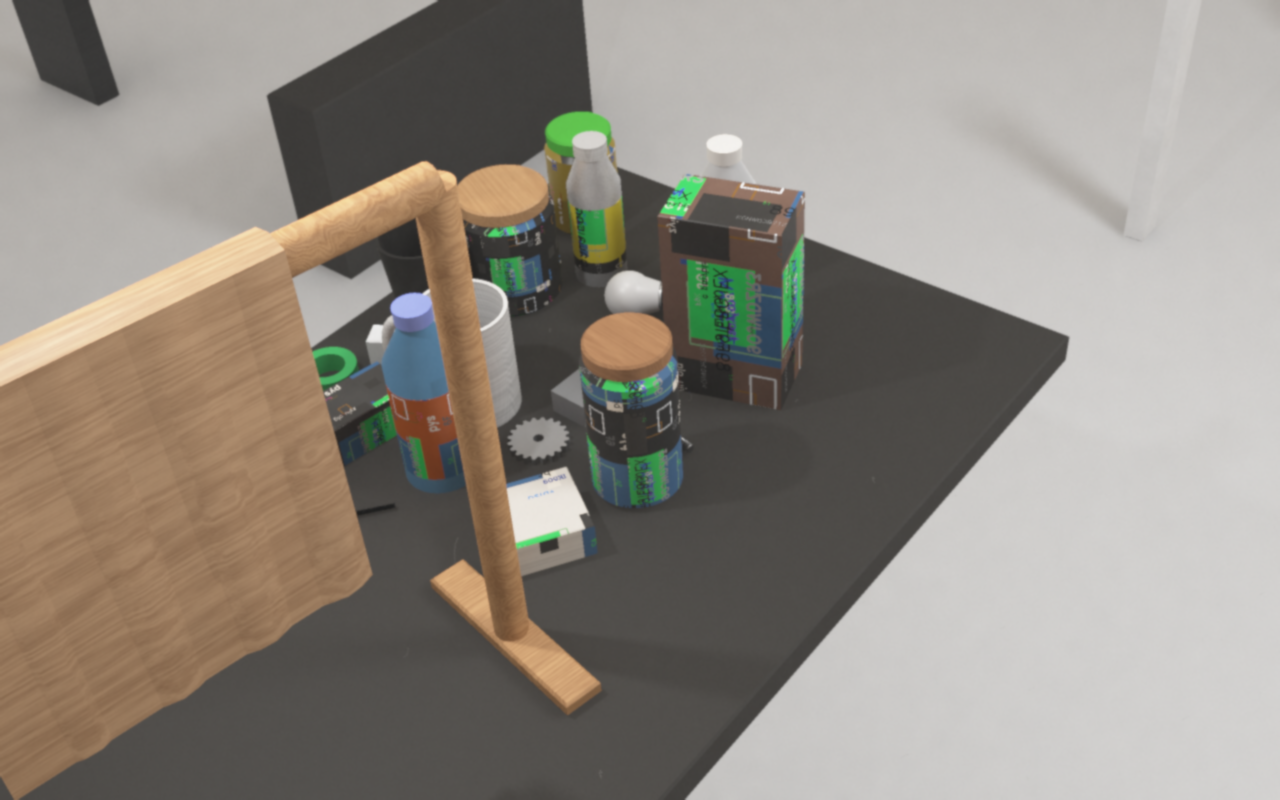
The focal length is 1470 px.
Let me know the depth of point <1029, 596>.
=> 6.5 feet
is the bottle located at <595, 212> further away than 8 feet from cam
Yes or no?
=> no
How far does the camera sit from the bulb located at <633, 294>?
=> 4.2 feet
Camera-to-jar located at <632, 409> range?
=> 3.5 feet
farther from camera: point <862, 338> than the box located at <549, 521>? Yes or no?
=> yes
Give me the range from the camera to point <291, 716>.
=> 3.3 feet
